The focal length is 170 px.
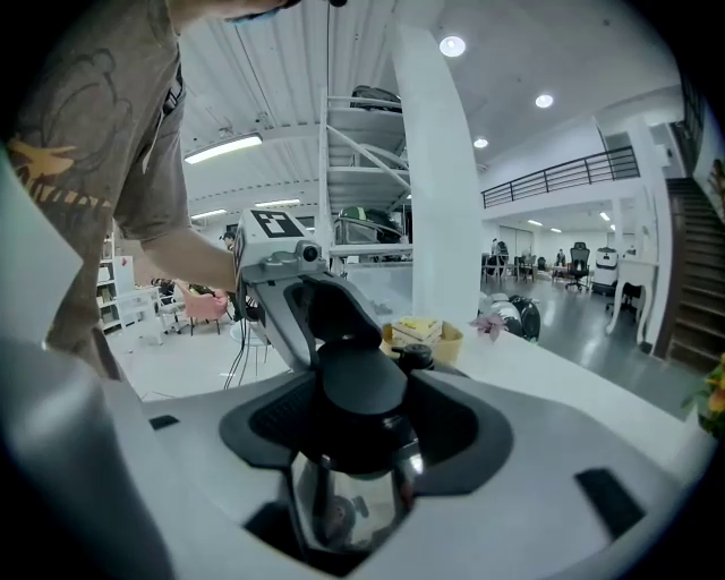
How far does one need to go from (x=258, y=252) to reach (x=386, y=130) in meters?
1.34

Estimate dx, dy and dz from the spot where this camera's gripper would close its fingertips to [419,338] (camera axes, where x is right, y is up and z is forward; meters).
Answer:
(0.115, -0.043, 0.197)

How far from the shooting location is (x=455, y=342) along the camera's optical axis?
29.1 centimetres

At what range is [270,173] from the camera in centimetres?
306.4

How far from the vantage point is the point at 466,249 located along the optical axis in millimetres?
660

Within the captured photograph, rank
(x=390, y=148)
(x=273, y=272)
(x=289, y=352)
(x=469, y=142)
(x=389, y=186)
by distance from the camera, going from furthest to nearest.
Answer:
(x=390, y=148) → (x=389, y=186) → (x=469, y=142) → (x=273, y=272) → (x=289, y=352)

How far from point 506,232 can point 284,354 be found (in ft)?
25.62

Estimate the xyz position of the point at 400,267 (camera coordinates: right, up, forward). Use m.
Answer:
(0.236, 0.118, 1.030)

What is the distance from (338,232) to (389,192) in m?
0.53

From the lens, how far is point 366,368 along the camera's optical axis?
99 millimetres

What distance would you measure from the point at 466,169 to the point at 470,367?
79.1 cm

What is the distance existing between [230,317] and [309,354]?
344.8 centimetres

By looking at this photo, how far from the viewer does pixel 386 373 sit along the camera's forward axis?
0.10 m

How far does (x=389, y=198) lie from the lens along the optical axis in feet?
4.20

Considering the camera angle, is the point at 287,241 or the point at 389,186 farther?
the point at 389,186

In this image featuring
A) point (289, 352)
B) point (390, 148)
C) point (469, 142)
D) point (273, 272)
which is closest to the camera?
point (289, 352)

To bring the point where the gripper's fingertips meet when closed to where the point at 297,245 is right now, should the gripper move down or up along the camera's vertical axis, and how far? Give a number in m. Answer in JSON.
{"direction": "up", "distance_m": 0.099}

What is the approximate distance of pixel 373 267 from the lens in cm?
103.5

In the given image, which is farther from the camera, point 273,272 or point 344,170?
point 344,170

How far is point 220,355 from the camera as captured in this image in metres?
1.62

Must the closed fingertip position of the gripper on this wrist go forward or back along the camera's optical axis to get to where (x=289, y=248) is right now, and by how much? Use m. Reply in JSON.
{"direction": "forward", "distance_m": 0.068}

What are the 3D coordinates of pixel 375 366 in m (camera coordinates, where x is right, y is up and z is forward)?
(0.008, -0.049, 0.100)

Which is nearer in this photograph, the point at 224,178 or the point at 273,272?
the point at 273,272

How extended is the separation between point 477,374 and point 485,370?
0.82 inches

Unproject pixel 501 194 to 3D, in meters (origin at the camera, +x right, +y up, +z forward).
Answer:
(5.200, 3.472, 4.848)

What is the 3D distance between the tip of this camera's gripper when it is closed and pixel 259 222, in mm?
174

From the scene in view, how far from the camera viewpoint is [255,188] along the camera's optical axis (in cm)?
367.6
